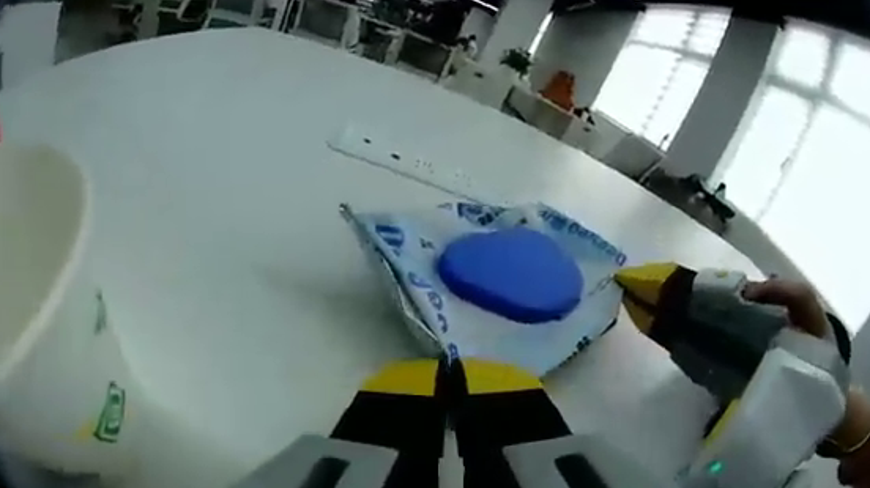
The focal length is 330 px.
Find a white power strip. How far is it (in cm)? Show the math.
Pixel: (356, 142)
Endpoints: (337, 135), (475, 185)
Span in pixels = sqrt((475 - 337)**2 + (185 - 135)**2) = 147 px
Actual span ~ 15.6 cm
Distance from the camera = focal length * actual span / span in pixels = 330 * 15.6 / 147 = 35.0 cm
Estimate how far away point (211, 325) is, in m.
0.107
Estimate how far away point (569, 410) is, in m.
0.150
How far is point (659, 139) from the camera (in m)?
2.944
